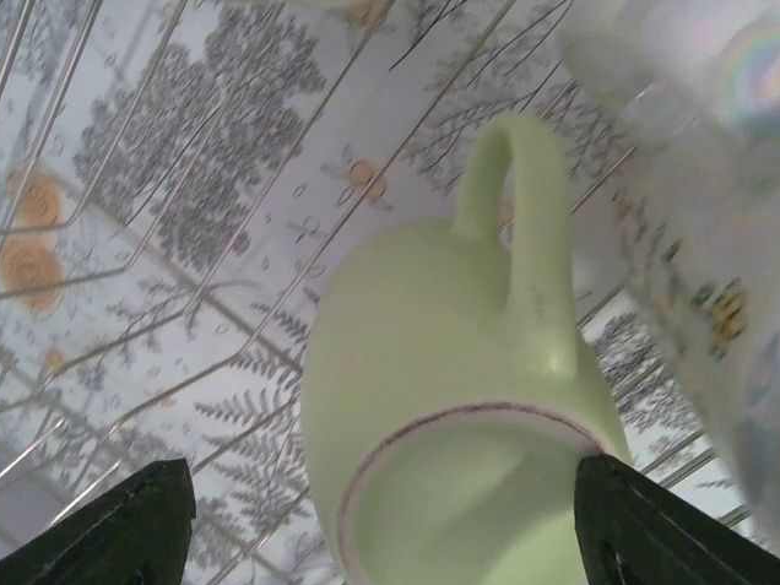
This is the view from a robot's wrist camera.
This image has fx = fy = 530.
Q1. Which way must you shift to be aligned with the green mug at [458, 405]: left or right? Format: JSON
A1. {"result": "right"}

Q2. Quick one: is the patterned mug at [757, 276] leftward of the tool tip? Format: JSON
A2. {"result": false}

